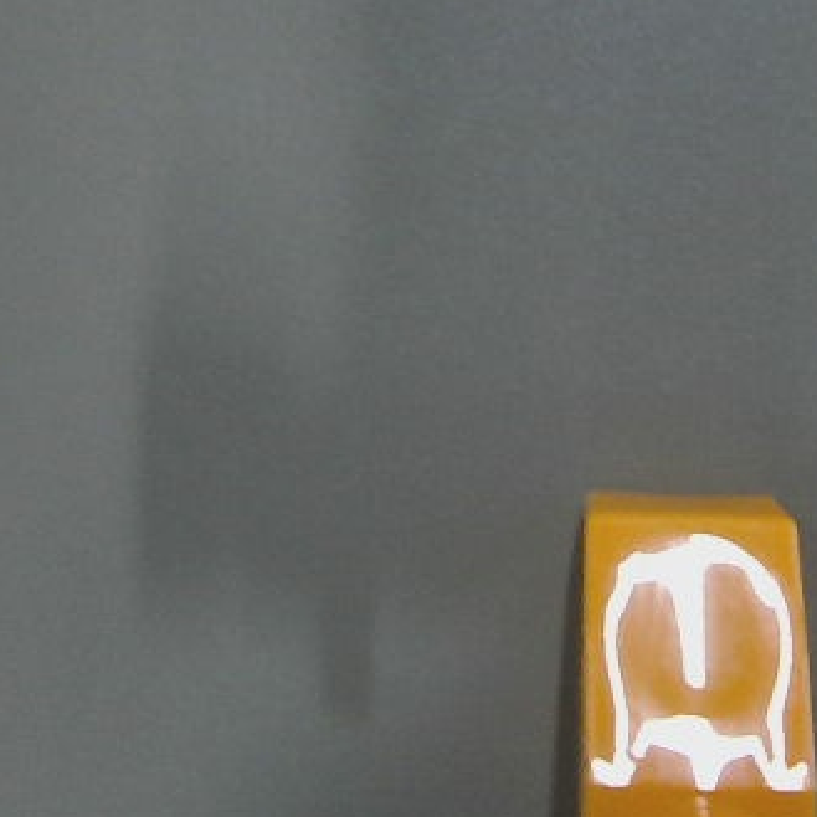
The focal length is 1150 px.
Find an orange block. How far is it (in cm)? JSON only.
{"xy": [699, 783], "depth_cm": 14.9}
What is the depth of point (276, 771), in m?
0.186
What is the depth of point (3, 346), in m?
0.187
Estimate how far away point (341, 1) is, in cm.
18.8
